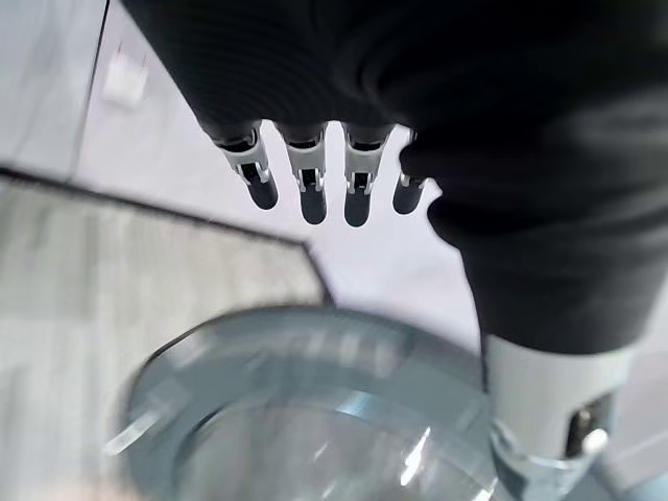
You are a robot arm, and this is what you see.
In this picture, how far from the camera is the surface at (x=548, y=348)?
=> 0.076m.
Find the depth of the surface at (x=510, y=324).
=> 0.078m.
what is the distance from camera to the surface at (x=92, y=303) minus the distance to the surface at (x=315, y=190)
=> 0.524m.
